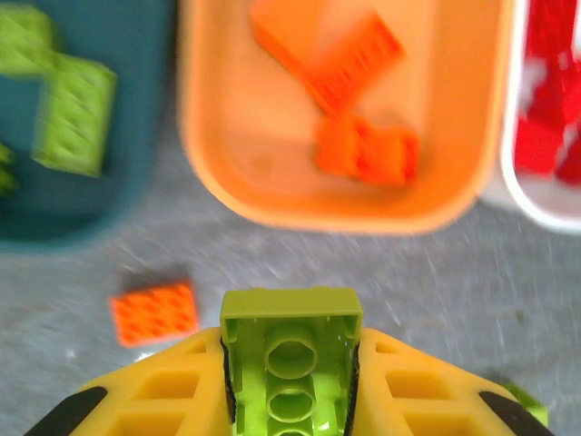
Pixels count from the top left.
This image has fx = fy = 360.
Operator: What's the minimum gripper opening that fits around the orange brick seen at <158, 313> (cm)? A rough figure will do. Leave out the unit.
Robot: 3
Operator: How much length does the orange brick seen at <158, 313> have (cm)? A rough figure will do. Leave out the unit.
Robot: 5
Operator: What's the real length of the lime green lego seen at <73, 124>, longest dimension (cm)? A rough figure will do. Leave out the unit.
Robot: 7
